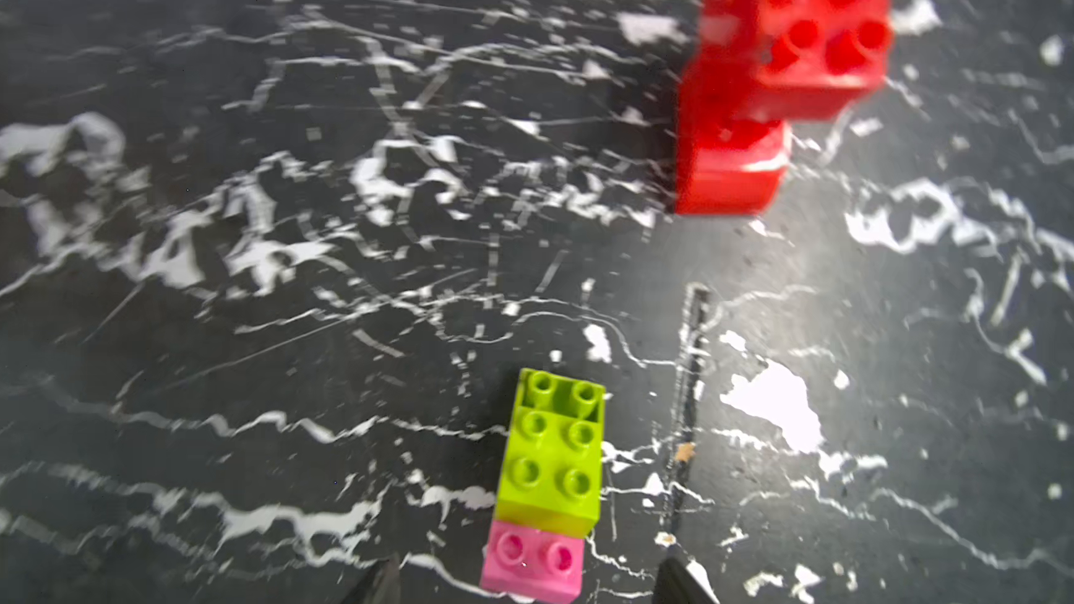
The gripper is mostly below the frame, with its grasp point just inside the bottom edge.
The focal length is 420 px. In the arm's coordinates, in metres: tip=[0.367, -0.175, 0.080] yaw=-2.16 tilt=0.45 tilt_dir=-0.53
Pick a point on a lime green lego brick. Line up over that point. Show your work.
Lime green lego brick: pixel (549, 488)
Going straight down, the gripper lands at: (531, 521)
Offset right in the picture ≈ 0.005 m
Offset up in the picture ≈ 0.011 m
Picture right, in the arm's axes = (cos(yaw), sin(yaw)) = (cos(-2.16), sin(-2.16)) = (-0.556, -0.831)
Picture up, in the arm's axes = (-sin(yaw), cos(yaw)) = (0.831, -0.556)
Move = offset right * picture right + offset up * picture up = 0.005 * (-0.556, -0.831) + 0.011 * (0.831, -0.556) = (0.006, -0.010) m
Goal = tip + move = (0.367, -0.175) + (0.006, -0.010) = (0.373, -0.185) m
Length of the move = sqrt(0.006^2 + (-0.010)^2) = 0.012 m
Lined up before moving (within 0.02 m)? 0.012 < 0.02, so yes
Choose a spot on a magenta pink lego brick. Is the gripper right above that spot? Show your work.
Magenta pink lego brick: pixel (532, 560)
Going straight down, the gripper lands at: (531, 521)
Offset right in the picture ≈ 0.000 m
Offset up in the picture ≈ -0.013 m
Picture right, in the arm's axes = (cos(yaw), sin(yaw)) = (cos(-2.16), sin(-2.16)) = (-0.556, -0.831)
Picture up, in the arm's axes = (-sin(yaw), cos(yaw)) = (0.831, -0.556)
Move = offset right * picture right + offset up * picture up = 0.000 * (-0.556, -0.831) + (-0.013) * (0.831, -0.556) = (-0.011, 0.007) m
Goal = tip + move = (0.367, -0.175) + (-0.011, 0.007) = (0.356, -0.168) m
Length of the move = sqrt((-0.011)^2 + 0.007^2) = 0.013 m
Lined up (within 0.02 m)? 0.013 < 0.02, so yes
